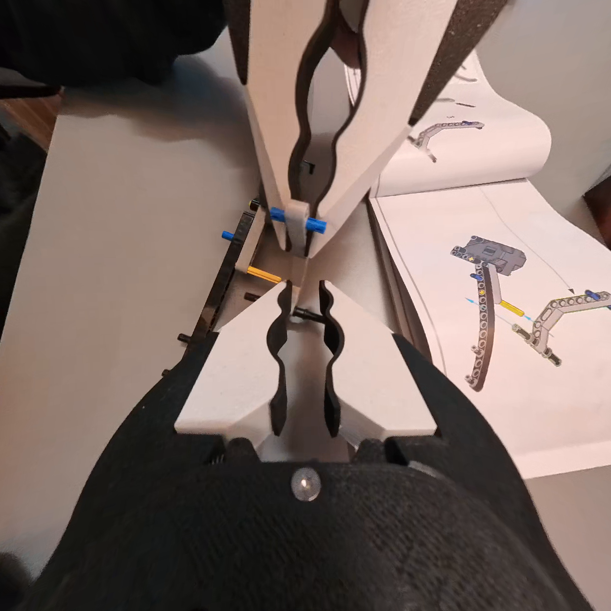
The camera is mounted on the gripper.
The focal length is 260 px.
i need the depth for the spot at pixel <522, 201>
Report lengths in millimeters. 190 millimeters
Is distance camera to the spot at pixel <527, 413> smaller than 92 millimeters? no
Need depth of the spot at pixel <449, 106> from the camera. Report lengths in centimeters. 20.9 centimeters
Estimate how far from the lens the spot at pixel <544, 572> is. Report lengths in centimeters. 4.2 centimeters
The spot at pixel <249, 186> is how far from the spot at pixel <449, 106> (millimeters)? 175 millimeters
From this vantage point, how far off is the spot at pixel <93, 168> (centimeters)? 21.7 centimeters
